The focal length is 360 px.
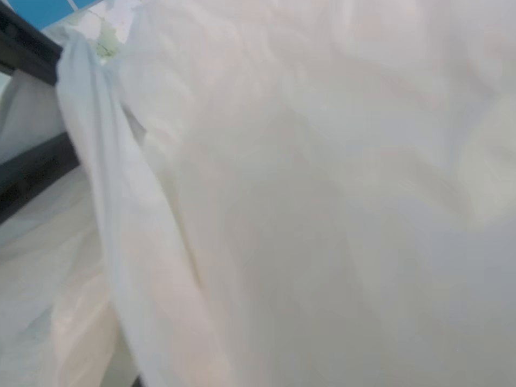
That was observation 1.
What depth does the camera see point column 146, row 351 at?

0.095 m.

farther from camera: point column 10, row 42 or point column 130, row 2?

Point column 130, row 2.

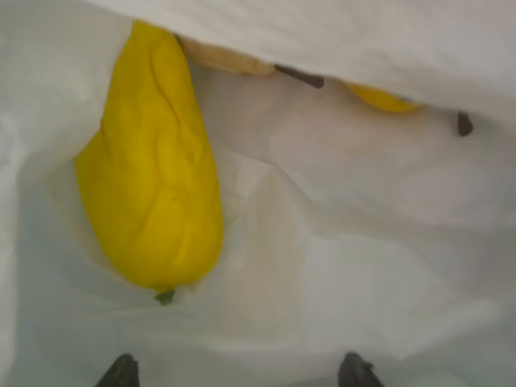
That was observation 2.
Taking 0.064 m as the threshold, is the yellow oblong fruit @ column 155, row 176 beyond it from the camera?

Yes.

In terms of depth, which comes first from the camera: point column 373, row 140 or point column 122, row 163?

Point column 122, row 163.

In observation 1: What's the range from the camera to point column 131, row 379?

0.120 m.

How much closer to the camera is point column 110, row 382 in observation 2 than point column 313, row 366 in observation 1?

0.033 m.

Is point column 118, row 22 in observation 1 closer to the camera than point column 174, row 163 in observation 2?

No.

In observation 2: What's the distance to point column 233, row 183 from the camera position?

0.155 m.

